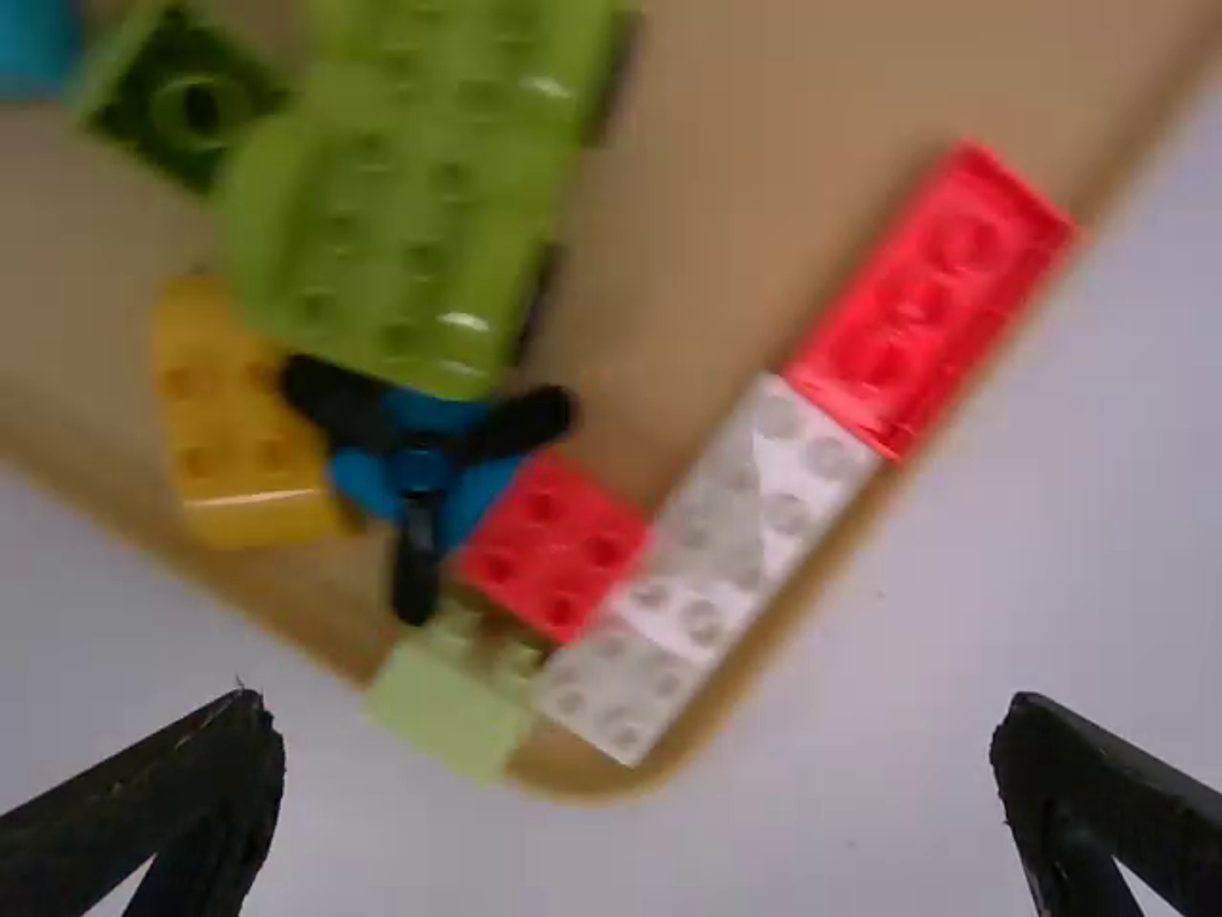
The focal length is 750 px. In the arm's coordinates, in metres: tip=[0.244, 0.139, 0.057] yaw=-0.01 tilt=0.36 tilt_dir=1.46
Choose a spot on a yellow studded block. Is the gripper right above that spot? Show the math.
Yellow studded block: pixel (237, 430)
Spot straight below the gripper: (619, 593)
Offset right in the image ~ -0.077 m
Offset up in the image ~ 0.036 m
Image right, in the arm's axes = (cos(yaw), sin(yaw)) = (cos(-0.01), sin(-0.01)) = (1.000, -0.010)
Image up, in the arm's axes = (-sin(yaw), cos(yaw)) = (0.010, 1.000)
Move = offset right * image right + offset up * image up = -0.077 * (1.000, -0.010) + 0.036 * (0.010, 1.000) = (-0.077, 0.037) m
New position = tip + move = (0.244, 0.139) + (-0.077, 0.037) = (0.167, 0.176) m
Distance to move = sqrt((-0.077)**2 + 0.037**2) = 0.085 m
Lined up (within 0.02 m)? 0.085 >= 0.02, so no
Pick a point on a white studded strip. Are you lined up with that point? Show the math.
White studded strip: pixel (697, 553)
Spot straight below the gripper: (619, 593)
Offset right in the image ~ 0.018 m
Offset up in the image ~ 0.007 m
Image right, in the arm's axes = (cos(yaw), sin(yaw)) = (cos(-0.01), sin(-0.01)) = (1.000, -0.010)
Image up, in the arm's axes = (-sin(yaw), cos(yaw)) = (0.010, 1.000)
Move = offset right * image right + offset up * image up = 0.018 * (1.000, -0.010) + 0.007 * (0.010, 1.000) = (0.018, 0.007) m
New position = tip + move = (0.244, 0.139) + (0.018, 0.007) = (0.262, 0.146) m
Distance to move = sqrt(0.018**2 + 0.007**2) = 0.019 m
Lined up (within 0.02 m)? 0.019 < 0.02, so yes
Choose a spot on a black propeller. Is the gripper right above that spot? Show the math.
Black propeller: pixel (421, 470)
Spot straight below the gripper: (619, 593)
Offset right in the image ~ -0.039 m
Offset up in the image ~ 0.028 m
Image right, in the arm's axes = (cos(yaw), sin(yaw)) = (cos(-0.01), sin(-0.01)) = (1.000, -0.010)
Image up, in the arm's axes = (-sin(yaw), cos(yaw)) = (0.010, 1.000)
Move = offset right * image right + offset up * image up = -0.039 * (1.000, -0.010) + 0.028 * (0.010, 1.000) = (-0.039, 0.028) m
New position = tip + move = (0.244, 0.139) + (-0.039, 0.028) = (0.205, 0.167) m
Distance to move = sqrt((-0.039)**2 + 0.028**2) = 0.048 m
Lined up (within 0.02 m)? 0.048 >= 0.02, so no
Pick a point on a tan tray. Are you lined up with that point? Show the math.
Tan tray: pixel (1125, 117)
Spot straight below the gripper: (619, 593)
Offset right in the image ~ 0.118 m
Offset up in the image ~ 0.106 m
Image right, in the arm's axes = (cos(yaw), sin(yaw)) = (cos(-0.01), sin(-0.01)) = (1.000, -0.010)
Image up, in the arm's axes = (-sin(yaw), cos(yaw)) = (0.010, 1.000)
Move = offset right * image right + offset up * image up = 0.118 * (1.000, -0.010) + 0.106 * (0.010, 1.000) = (0.119, 0.105) m
New position = tip + move = (0.244, 0.139) + (0.119, 0.105) = (0.363, 0.244) m
Distance to move = sqrt(0.119**2 + 0.105**2) = 0.159 m
Lined up (within 0.02 m)? 0.159 >= 0.02, so no
